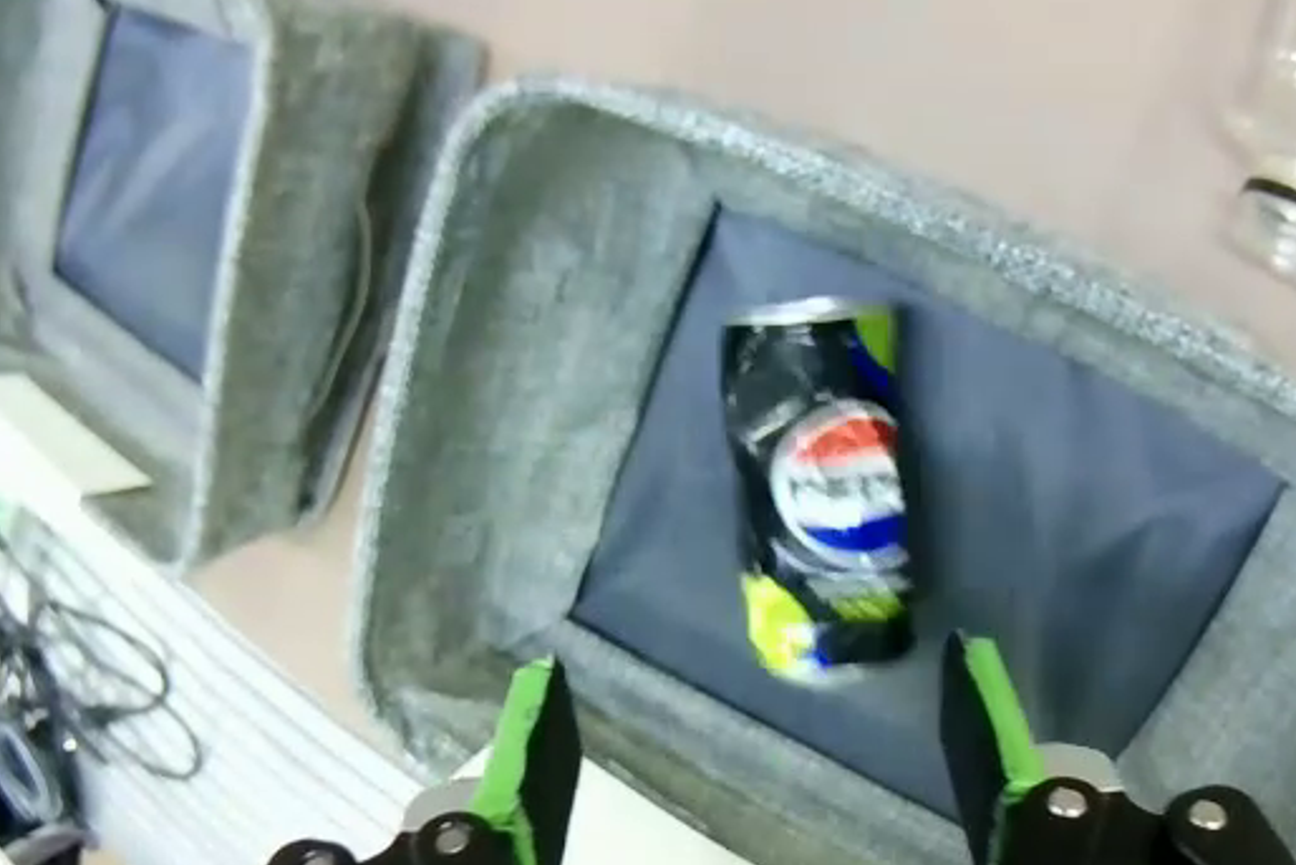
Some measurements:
the dark can_width (m): 0.047
depth reading for the dark can (m): 0.258
the dark can actual length (m): 0.112
